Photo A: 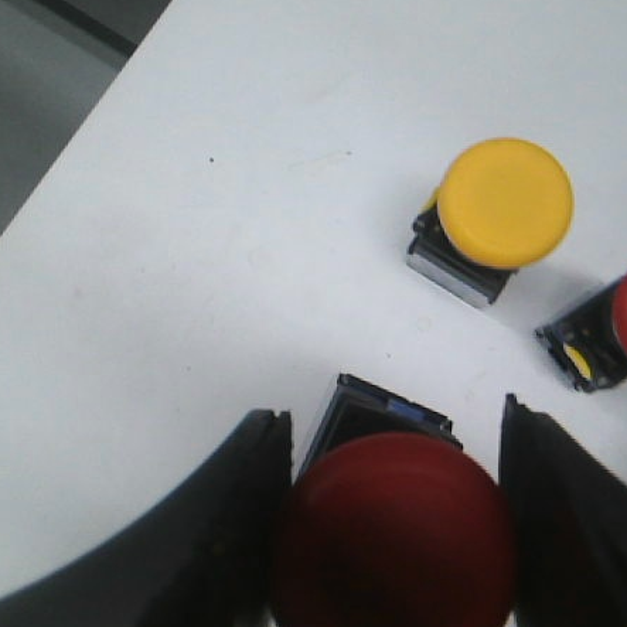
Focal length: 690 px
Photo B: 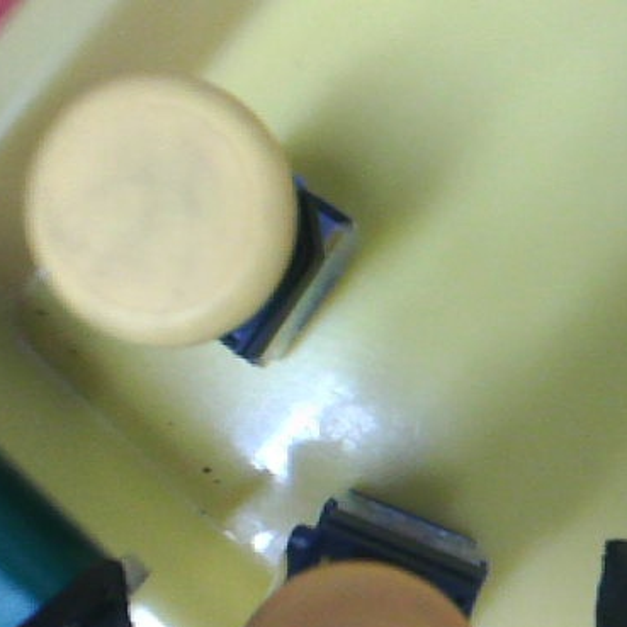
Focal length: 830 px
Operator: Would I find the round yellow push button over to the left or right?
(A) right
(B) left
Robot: (B)
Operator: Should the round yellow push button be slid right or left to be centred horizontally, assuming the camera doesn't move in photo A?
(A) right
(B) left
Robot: (B)
